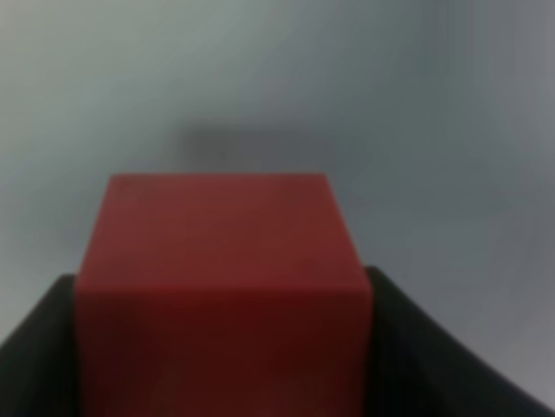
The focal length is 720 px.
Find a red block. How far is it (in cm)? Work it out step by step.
Pixel: (223, 293)
Opposite edges: (76, 295), (370, 295)
Apparent size = 370 − 76 = 294 px
Real size ≈ 4.4 cm
Distance from the camera = focal length × real size ÷ apparent size = 720 × 4.4 ÷ 294 = 10.8 cm
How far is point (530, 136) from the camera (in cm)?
16.8
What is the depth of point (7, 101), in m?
0.16
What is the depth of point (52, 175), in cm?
16.6
